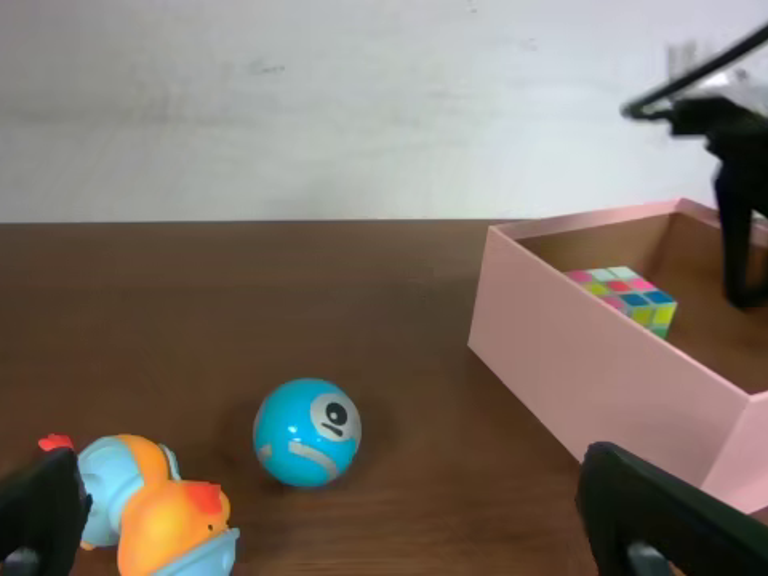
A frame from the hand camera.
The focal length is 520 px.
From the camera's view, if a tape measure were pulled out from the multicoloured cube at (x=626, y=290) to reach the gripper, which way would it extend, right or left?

left

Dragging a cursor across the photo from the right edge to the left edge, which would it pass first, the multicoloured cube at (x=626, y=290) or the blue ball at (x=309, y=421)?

the multicoloured cube

